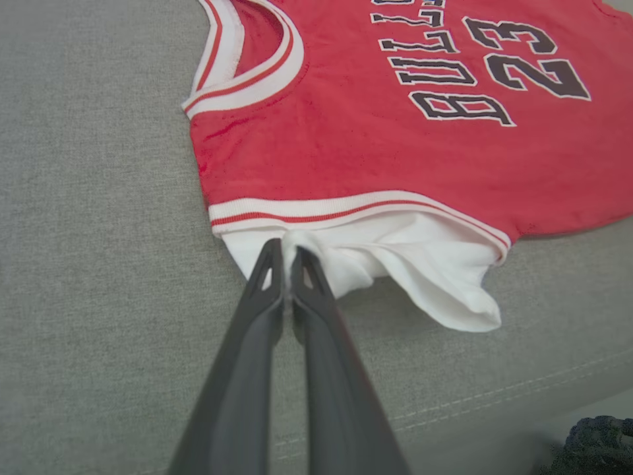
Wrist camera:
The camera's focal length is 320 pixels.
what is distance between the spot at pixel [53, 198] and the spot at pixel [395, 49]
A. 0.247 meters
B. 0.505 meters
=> A
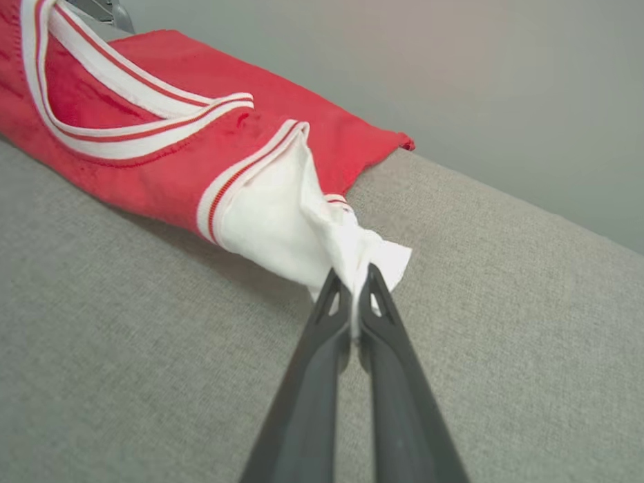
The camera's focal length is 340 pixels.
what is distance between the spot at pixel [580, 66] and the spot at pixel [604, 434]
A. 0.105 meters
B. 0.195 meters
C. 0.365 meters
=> C
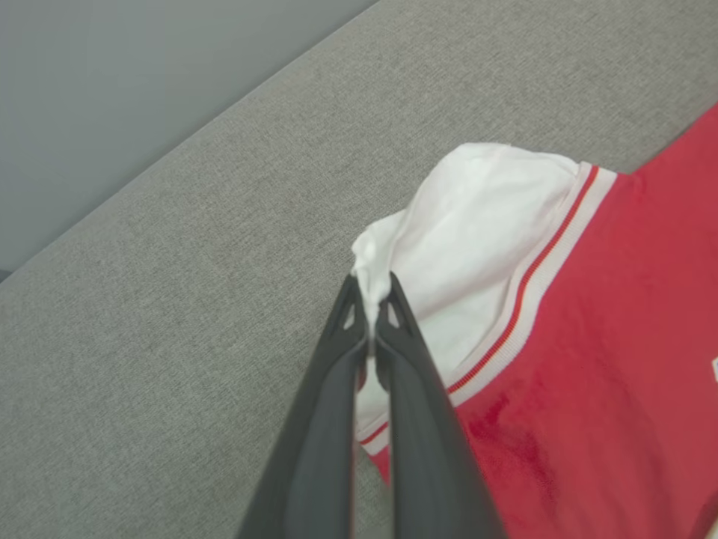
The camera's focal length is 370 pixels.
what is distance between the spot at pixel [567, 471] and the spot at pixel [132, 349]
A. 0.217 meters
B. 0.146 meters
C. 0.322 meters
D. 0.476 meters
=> A
